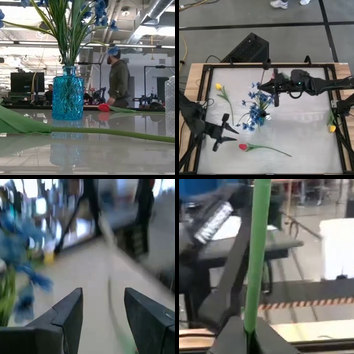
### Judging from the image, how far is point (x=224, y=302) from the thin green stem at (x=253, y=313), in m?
Roughly 0.41 m.

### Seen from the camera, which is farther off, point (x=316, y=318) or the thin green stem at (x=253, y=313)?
Point (x=316, y=318).

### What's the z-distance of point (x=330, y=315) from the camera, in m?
Roughly 2.54 m.

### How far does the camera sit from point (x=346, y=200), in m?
Roughly 5.13 m.

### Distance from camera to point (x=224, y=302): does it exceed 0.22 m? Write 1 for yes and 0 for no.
1

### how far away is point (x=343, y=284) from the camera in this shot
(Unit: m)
Roughly 3.18 m.

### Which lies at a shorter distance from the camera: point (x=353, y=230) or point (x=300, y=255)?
Point (x=353, y=230).

